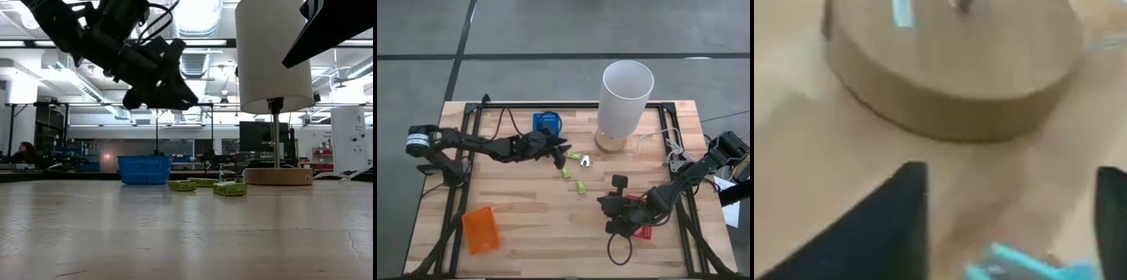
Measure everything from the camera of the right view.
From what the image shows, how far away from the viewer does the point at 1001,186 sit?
1.088 feet

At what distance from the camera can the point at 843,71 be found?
0.351 meters

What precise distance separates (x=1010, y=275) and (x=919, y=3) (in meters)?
0.170

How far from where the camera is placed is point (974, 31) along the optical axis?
1.174 ft

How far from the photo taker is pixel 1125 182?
3.87 inches

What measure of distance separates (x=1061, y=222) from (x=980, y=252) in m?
0.050

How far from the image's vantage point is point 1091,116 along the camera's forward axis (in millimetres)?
378

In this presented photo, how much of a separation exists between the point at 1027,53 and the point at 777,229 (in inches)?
6.58

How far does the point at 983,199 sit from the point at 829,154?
85mm

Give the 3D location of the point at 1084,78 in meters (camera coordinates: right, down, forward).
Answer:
(0.095, -0.041, 0.400)

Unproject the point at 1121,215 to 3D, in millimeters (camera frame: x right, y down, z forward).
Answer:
(27, 11, 91)

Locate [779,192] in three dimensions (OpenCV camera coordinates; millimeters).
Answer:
(-79, 25, 307)

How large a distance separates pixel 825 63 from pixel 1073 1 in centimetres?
19.9

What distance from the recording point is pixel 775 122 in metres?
0.335

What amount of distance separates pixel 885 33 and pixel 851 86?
0.036 metres

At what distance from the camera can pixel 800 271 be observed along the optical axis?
0.070 m

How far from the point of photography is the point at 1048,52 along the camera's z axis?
35.6cm

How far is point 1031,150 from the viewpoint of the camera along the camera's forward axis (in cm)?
35.2
